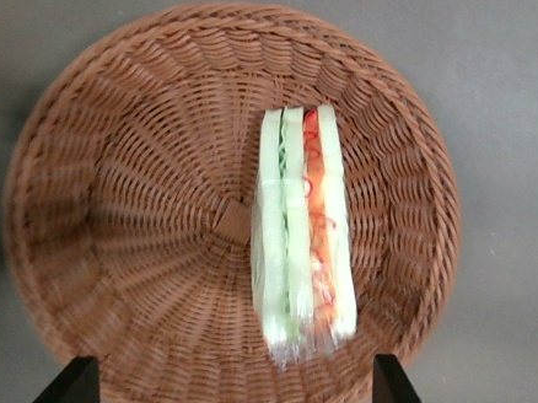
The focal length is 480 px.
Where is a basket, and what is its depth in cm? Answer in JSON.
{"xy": [128, 192], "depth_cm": 33.8}
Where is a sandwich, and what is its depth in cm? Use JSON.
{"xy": [302, 229], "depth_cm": 26.2}
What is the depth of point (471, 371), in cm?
38.5
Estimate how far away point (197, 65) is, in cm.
32.0
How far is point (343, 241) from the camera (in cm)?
26.3
